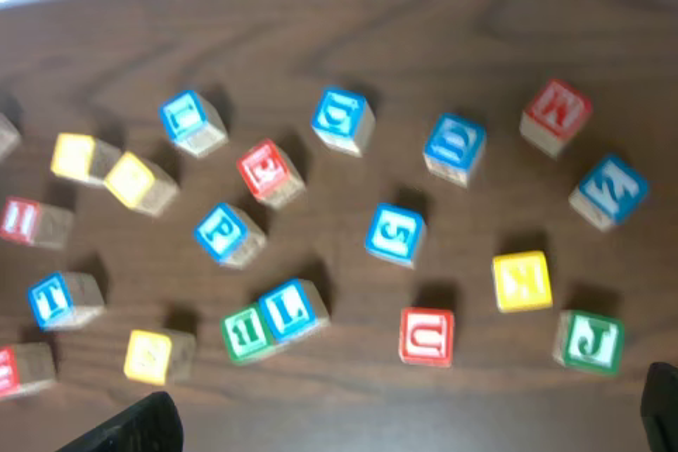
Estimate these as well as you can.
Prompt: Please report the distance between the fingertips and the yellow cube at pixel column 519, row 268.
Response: approximately 19.0 cm

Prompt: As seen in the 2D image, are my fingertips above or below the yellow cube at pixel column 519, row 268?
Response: below

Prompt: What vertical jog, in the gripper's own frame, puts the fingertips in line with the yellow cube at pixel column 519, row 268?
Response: 4.9 cm down

